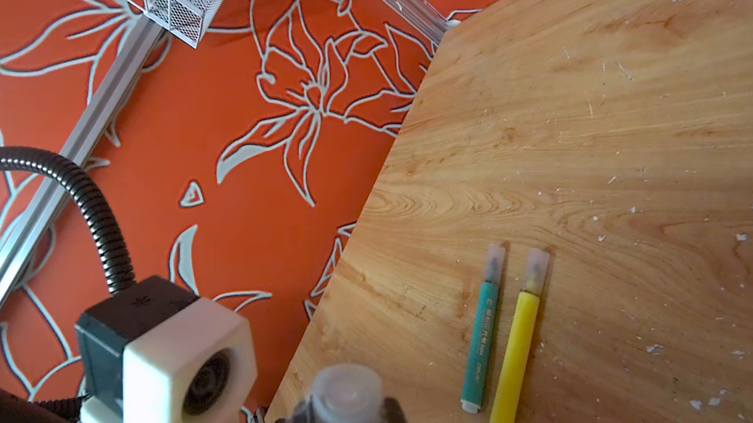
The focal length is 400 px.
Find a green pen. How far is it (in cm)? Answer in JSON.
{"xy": [489, 290], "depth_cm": 35.0}
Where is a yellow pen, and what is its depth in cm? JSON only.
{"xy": [505, 402], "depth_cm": 28.7}
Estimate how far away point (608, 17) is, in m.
0.400
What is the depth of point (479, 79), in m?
0.562
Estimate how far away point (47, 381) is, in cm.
57.3
